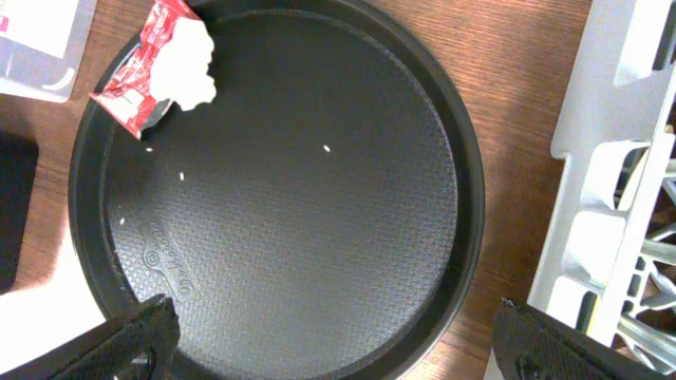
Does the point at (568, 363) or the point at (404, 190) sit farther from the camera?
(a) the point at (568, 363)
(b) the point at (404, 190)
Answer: b
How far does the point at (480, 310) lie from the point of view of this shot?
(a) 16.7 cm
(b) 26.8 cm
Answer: b
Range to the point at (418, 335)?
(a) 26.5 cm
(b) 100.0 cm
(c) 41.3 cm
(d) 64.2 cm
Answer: a
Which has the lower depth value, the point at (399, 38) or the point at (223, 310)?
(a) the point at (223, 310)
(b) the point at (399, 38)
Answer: b
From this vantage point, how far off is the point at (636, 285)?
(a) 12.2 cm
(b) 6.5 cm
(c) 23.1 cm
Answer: c
